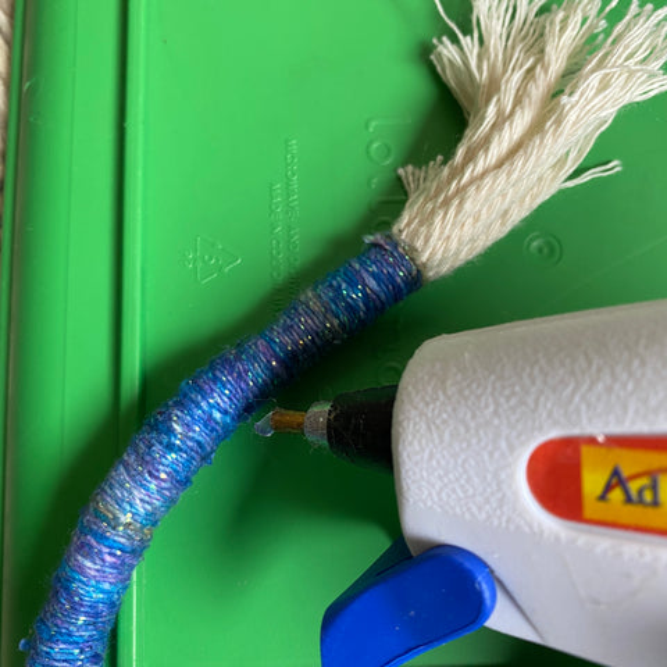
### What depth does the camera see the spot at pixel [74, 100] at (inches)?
7

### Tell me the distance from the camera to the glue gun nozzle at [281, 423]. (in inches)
6

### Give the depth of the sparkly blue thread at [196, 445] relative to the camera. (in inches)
6

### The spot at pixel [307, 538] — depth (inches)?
7

